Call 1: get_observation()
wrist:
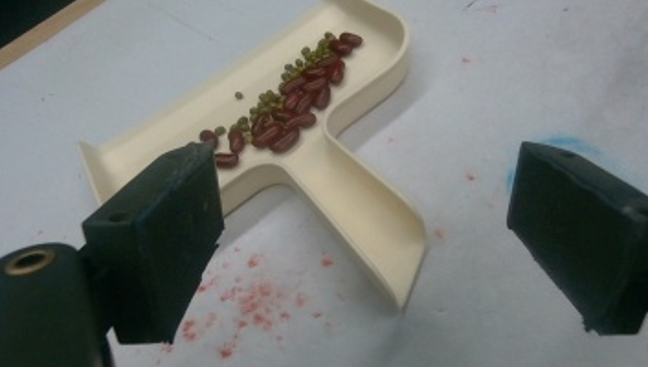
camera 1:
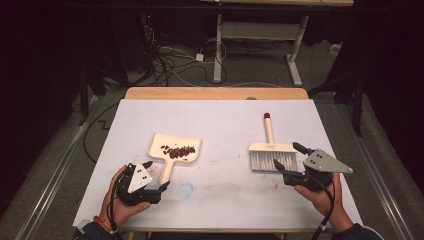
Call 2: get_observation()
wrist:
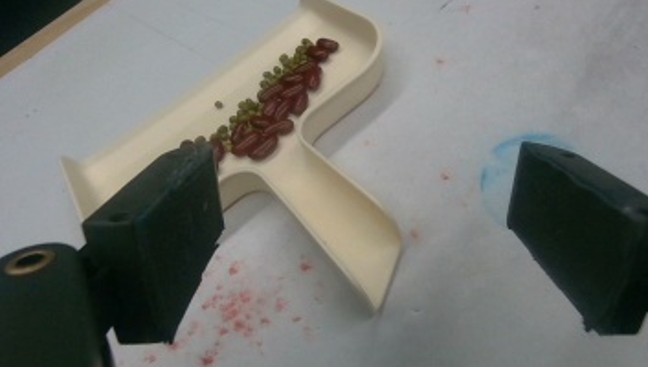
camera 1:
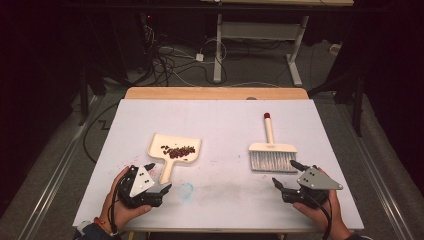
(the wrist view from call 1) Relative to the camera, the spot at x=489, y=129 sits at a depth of 18 cm.
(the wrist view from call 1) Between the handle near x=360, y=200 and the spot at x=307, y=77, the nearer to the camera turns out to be the handle near x=360, y=200.
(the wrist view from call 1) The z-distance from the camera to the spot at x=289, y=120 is 21 cm.
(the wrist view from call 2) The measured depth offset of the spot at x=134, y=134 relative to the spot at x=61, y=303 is 18 cm.
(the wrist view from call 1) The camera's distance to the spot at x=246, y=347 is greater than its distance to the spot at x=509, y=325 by 2 cm.
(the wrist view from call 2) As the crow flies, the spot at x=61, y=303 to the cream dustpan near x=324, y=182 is 13 cm.
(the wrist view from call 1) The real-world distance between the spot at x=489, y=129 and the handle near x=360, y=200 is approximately 7 cm.
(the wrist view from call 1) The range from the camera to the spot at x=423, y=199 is 17 cm.
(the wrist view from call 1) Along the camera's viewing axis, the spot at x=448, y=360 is 13 cm out.
